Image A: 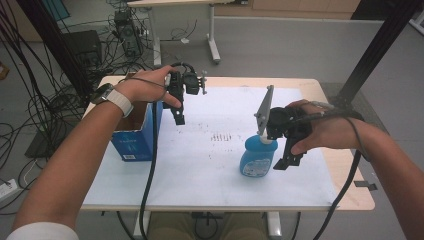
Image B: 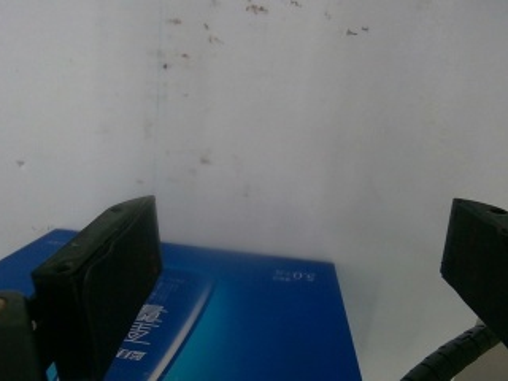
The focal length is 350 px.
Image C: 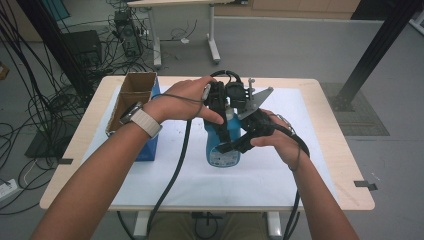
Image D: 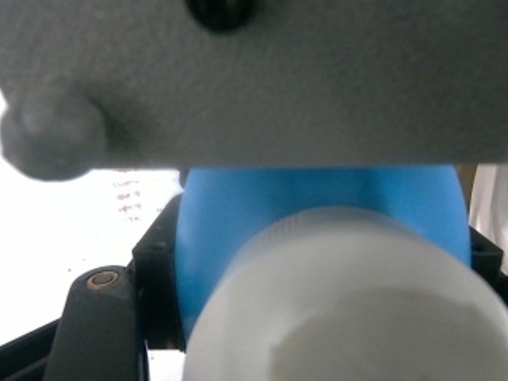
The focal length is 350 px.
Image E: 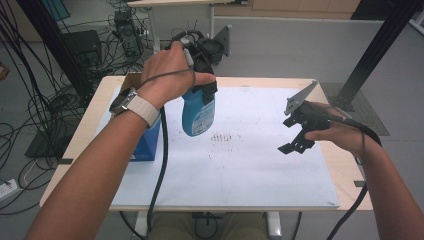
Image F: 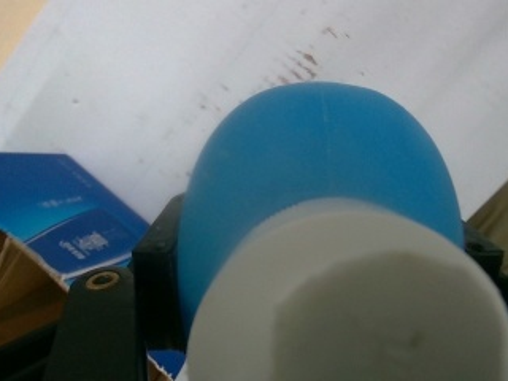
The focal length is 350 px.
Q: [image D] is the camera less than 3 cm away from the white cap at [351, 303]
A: no
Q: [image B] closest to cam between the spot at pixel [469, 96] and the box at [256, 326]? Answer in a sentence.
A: Pretty sure it's the box at [256, 326].
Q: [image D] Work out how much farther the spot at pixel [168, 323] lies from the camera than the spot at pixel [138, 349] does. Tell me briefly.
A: About 2.5 cm.
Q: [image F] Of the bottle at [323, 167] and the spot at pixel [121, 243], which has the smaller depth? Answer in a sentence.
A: The bottle at [323, 167] is closer to the camera.
